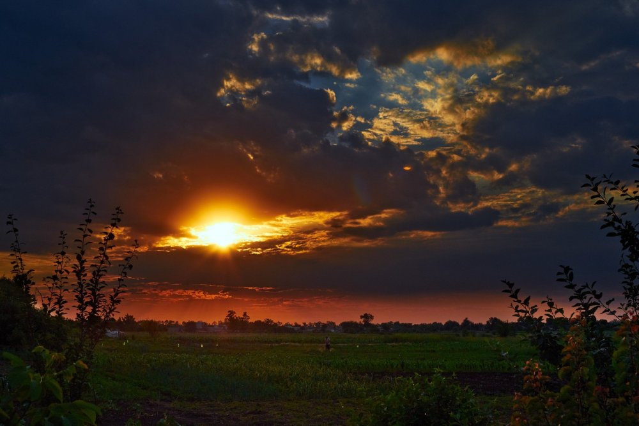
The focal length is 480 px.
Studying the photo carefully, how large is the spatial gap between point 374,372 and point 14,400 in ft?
105

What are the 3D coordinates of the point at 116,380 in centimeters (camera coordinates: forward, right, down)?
(2091, -890, 737)

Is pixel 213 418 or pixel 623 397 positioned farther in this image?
pixel 213 418

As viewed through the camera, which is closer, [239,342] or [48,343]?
[48,343]

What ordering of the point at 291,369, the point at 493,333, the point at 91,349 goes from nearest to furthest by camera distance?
the point at 493,333 < the point at 91,349 < the point at 291,369

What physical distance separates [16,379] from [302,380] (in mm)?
21480

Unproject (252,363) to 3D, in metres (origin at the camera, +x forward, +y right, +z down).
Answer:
(28.92, -4.09, 9.15)

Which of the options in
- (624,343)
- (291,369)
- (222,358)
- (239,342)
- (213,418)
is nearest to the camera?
(624,343)

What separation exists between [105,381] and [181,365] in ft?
22.3

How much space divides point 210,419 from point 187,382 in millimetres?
7088

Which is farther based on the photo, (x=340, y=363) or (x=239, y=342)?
(x=239, y=342)

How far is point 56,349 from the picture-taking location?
1183 cm

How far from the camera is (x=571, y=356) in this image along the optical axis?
15.5 ft

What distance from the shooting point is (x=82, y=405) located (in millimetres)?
2777

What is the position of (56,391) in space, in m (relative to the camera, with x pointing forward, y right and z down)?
(2.71, -1.50, 1.02)

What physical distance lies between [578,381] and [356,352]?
46137 mm

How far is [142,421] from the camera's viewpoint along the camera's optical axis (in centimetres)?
1431

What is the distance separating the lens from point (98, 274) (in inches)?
444

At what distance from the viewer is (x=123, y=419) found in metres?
14.3

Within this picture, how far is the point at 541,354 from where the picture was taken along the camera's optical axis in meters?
5.86

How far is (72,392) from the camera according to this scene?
10.7 m

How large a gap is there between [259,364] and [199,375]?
5500 millimetres

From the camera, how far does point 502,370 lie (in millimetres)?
34688
